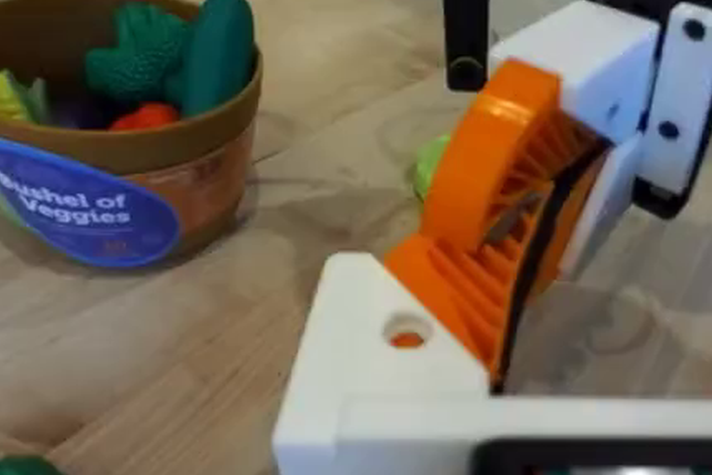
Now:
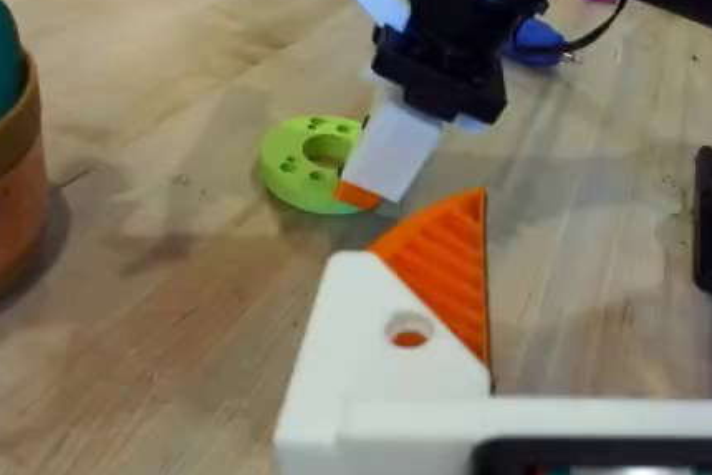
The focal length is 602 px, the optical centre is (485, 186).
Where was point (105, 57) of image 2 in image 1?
[298, 59]
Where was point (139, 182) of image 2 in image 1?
[314, 168]
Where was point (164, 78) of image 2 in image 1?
[343, 83]
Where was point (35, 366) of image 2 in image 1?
[221, 306]
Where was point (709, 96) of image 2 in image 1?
out of view
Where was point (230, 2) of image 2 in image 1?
[404, 23]
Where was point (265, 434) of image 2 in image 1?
hidden
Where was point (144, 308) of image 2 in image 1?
[308, 275]
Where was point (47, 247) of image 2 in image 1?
[239, 210]
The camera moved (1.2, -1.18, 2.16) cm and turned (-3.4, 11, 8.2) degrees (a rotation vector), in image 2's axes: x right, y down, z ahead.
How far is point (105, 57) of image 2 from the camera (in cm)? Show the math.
In image 1: (298, 59)
Lens distortion: small
Corrected for the turn = (298, 59) rotated by (3.4, -11, -8.2) degrees = (137, 48)
Disparity in x = 137 − 105 = 32 px
Pixels from centre = 137 − 485 = -348 px
Depth = (focal length × move right − pixels from centre × move ahead) / disparity = (602 × 1.2 − (-348) × 2.16) / 32 = (722.4 − (-751.68)) / 32 = 1474.08 / 32 = 46.1 cm
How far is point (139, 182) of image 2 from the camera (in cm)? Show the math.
In image 1: (314, 168)
Lens distortion: small
Corrected for the turn = (314, 168) rotated by (3.4, -11, -8.2) degrees = (176, 165)
Disparity in x = 176 − 139 = 37 px
Pixels from centre = 176 − 485 = -309 px
Depth = (focal length × move right − pixels from centre × move ahead) / disparity = (602 × 1.2 − (-309) × 2.16) / 37 = (722.4 − (-667.44)) / 37 = 1389.84 / 37 = 37.6 cm
